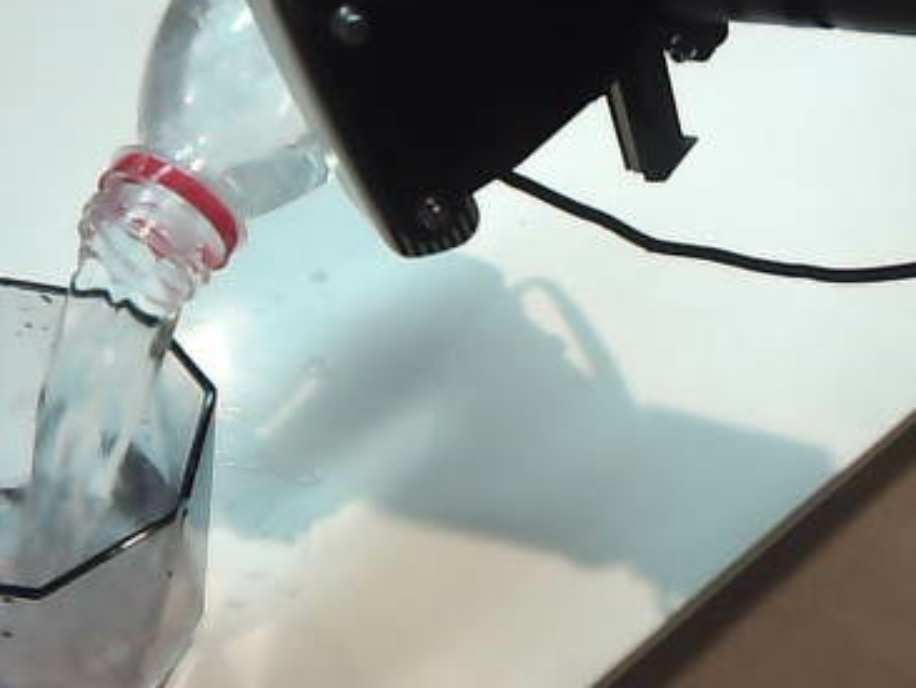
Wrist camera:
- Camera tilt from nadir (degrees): 39
